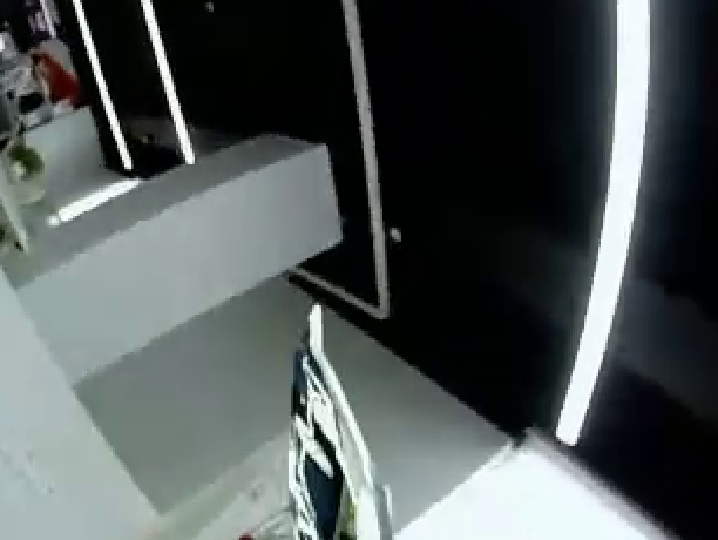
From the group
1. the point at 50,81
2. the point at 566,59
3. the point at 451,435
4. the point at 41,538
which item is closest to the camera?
the point at 41,538

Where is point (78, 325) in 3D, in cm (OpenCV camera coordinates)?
(-156.8, 25.0, 247.3)

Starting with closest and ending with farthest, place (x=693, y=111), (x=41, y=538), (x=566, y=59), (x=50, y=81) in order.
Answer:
(x=41, y=538)
(x=693, y=111)
(x=566, y=59)
(x=50, y=81)

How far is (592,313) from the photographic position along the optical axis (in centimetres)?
193.0

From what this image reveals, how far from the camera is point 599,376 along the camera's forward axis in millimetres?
2043

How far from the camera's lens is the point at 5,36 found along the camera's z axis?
3141 millimetres

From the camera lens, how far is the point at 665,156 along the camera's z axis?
1.673 metres

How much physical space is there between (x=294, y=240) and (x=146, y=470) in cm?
171.9

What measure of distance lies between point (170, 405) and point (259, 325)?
911 mm

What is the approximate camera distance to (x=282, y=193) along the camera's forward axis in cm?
300.8

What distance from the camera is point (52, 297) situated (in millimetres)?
2316

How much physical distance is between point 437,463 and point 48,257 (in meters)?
2.479

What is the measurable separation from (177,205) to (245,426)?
138.3 cm

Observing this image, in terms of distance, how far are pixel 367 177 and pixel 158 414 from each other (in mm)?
1995

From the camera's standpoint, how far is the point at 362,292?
3.534 metres

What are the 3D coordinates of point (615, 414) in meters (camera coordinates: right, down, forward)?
(1.365, 0.679, 2.283)

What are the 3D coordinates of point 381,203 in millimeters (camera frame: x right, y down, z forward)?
(135, -401, 2960)

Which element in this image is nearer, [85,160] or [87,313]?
[87,313]

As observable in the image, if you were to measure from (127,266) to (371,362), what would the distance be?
1.674 m

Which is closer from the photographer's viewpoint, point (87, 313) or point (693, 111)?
point (693, 111)

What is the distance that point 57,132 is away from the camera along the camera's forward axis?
13.475 feet

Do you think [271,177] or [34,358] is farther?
[271,177]

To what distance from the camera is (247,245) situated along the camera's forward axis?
3.006 metres
